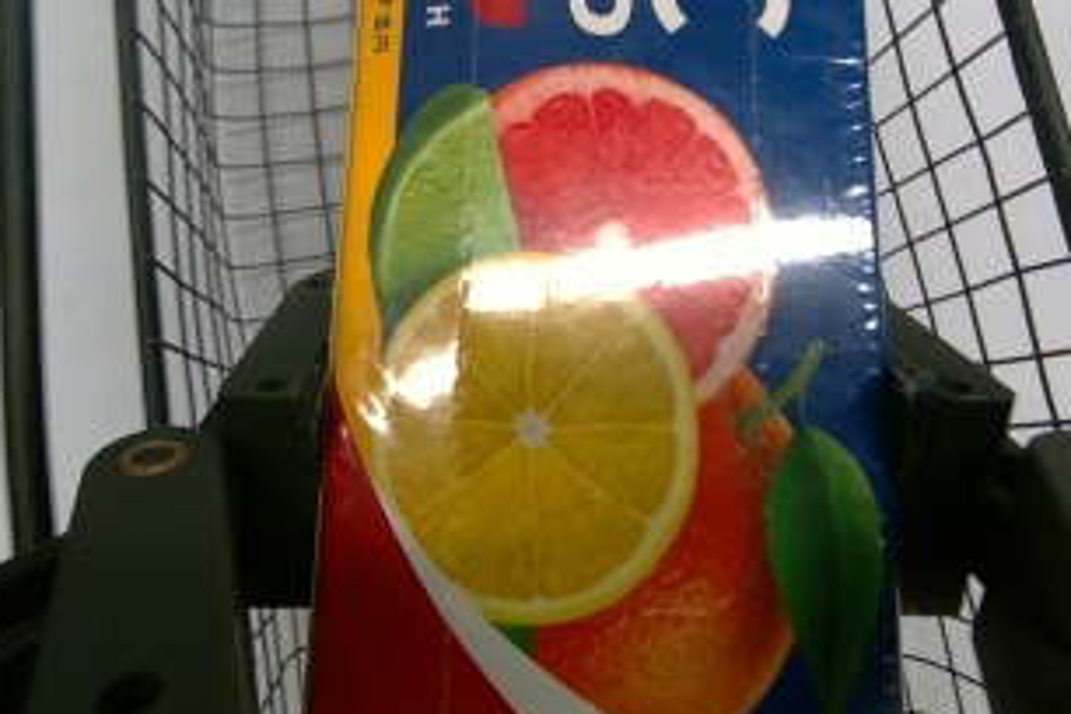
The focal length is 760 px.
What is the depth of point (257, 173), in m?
0.21
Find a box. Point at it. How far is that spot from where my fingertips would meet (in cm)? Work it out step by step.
Where the fingertips would meet: pixel (565, 322), depth ≈ 11.2 cm
Box: pixel (603, 558), depth ≈ 7.0 cm
Ahead = object depth − fingertip depth = 7.0 − 11.2 = -4.2 cm
Right of the fingertips ≈ 0.0 cm
Down from the fingertips ≈ 2.1 cm
Total distance = √(ahead² + right² + down²) = √((-4.2)² + 0.0² + 2.1²) = 4.7 cm
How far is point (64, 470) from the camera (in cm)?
19.9
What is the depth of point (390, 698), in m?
0.07
